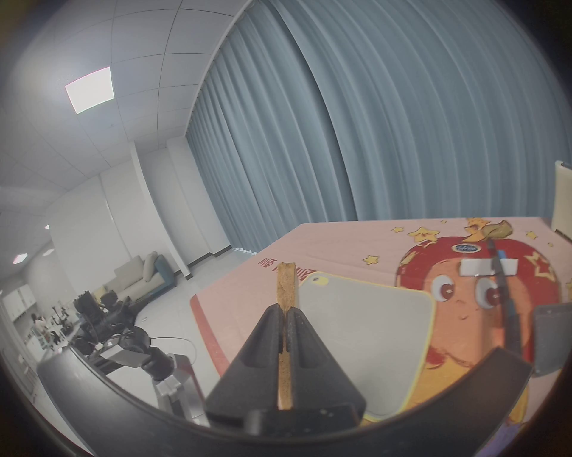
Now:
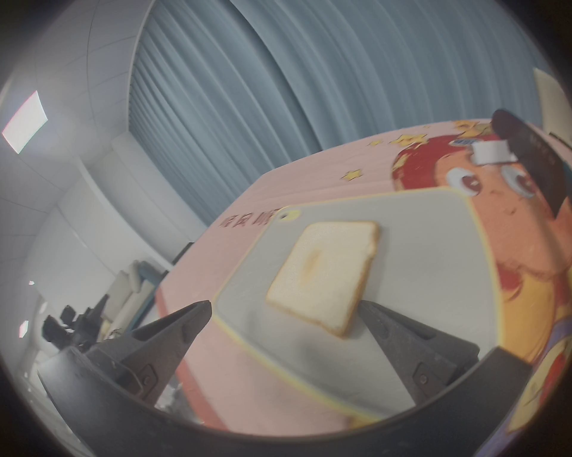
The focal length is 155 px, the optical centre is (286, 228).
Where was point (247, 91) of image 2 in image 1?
[300, 140]
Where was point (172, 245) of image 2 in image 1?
[193, 250]
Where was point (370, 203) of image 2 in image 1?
[374, 291]
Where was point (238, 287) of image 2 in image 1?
hidden
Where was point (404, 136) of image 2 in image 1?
[421, 229]
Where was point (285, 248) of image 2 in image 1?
[314, 305]
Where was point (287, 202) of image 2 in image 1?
[319, 266]
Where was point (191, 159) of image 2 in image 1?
[235, 181]
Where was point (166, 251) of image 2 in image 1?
[185, 253]
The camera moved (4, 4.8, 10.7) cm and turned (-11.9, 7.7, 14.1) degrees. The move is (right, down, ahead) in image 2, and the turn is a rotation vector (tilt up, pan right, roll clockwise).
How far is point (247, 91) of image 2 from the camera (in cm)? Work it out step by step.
Match in image 1: (300, 140)
Lens distortion: too large to triangulate
Depth by eye: about 77.4 cm
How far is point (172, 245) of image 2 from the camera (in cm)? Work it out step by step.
Match in image 1: (193, 250)
Lens distortion: too large to triangulate
Depth by eye: about 286.3 cm
